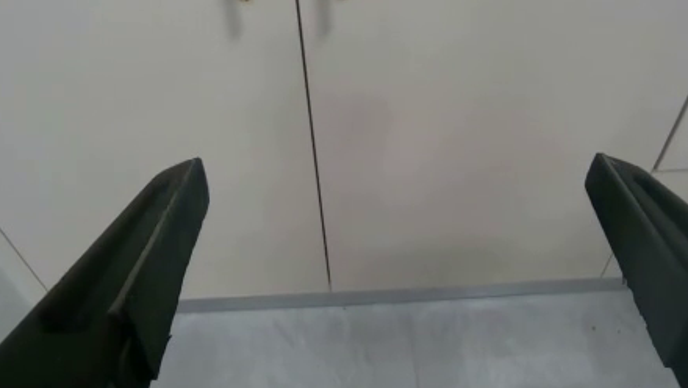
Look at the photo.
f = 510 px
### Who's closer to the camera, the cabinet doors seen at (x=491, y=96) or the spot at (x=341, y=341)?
The cabinet doors seen at (x=491, y=96).

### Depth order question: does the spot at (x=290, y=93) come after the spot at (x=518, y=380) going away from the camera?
No.

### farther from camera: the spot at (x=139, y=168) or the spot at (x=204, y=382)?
The spot at (x=204, y=382).

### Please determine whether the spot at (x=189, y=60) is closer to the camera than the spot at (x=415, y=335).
Yes.

